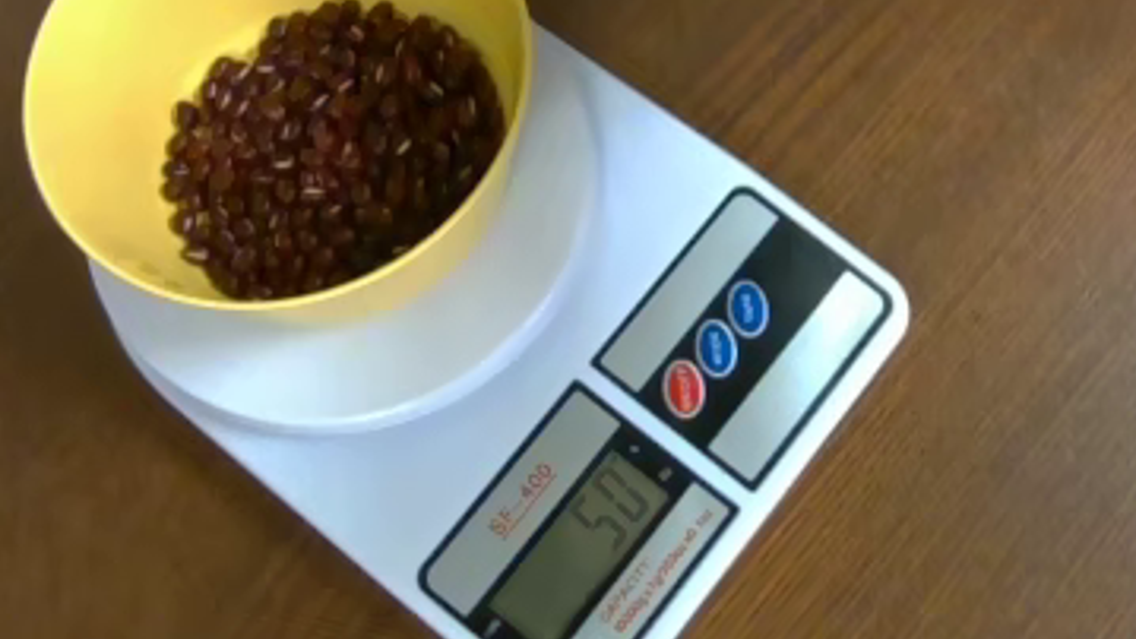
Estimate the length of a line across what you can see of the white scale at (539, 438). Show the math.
True span ~ 15.1 cm
Edge pixels: (323, 536), (655, 109)
Span in pixels = sqrt((655 - 323)**2 + (536 - 109)**2) = 541 px
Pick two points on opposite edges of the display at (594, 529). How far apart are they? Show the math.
True span ~ 5.2 cm
Edge pixels: (516, 631), (640, 471)
Span in pixels = sqrt((640 - 516)**2 + (631 - 471)**2) = 202 px
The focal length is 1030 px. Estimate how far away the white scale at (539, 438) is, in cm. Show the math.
Depth = focal length * true span / span in pixels = 1030 * 15.1 / 541 = 28.7 cm
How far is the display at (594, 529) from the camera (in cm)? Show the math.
Depth = focal length * true span / span in pixels = 1030 * 5.2 / 202 = 26.5 cm
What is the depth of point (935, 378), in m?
0.297
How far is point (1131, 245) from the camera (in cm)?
30.5
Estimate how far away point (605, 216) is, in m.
0.289
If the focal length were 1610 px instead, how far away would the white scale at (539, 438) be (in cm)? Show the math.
Depth = focal length * true span / span in pixels = 1610 * 15.1 / 541 = 44.9 cm
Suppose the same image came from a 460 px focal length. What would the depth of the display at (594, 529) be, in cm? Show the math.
Depth = focal length * true span / span in pixels = 460 * 5.2 / 202 = 11.8 cm
